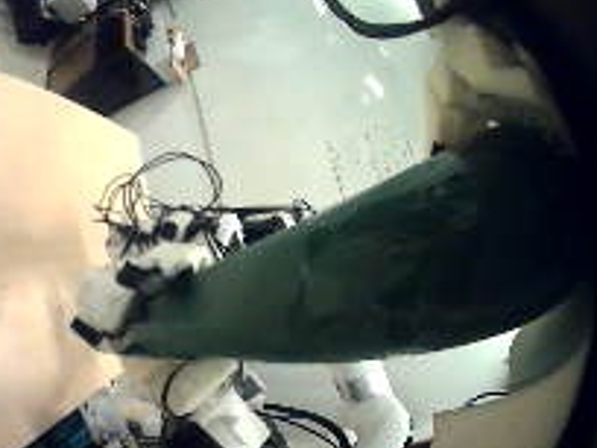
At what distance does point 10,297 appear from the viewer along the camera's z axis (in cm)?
12.1

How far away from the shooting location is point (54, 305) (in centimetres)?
20.6

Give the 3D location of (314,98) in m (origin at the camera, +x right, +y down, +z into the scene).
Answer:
(0.133, -0.686, 1.202)

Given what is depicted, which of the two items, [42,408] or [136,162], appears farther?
[136,162]

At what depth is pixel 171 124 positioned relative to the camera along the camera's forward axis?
1.148m

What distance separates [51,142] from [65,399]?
0.570 meters

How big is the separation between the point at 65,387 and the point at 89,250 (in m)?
0.317

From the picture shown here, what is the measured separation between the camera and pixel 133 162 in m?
0.606

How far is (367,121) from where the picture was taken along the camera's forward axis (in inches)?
47.19

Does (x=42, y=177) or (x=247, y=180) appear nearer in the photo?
(x=42, y=177)

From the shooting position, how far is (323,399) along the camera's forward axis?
44.12 inches

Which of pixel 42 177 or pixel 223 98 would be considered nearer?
pixel 42 177

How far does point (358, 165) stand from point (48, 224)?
124.4 centimetres

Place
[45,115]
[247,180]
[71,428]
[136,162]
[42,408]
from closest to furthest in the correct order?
1. [42,408]
2. [71,428]
3. [45,115]
4. [136,162]
5. [247,180]

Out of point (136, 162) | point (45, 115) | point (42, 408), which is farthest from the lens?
point (136, 162)

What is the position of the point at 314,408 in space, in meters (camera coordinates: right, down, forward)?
(0.206, 1.098, 1.112)

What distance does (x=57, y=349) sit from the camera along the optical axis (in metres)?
0.179

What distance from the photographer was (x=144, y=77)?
1.005m

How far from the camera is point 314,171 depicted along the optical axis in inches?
46.02

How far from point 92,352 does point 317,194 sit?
111.2cm

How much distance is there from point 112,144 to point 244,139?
732mm

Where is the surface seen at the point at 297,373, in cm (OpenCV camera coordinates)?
(5.5, 83.8, 111.5)

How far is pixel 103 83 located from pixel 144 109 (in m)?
0.327
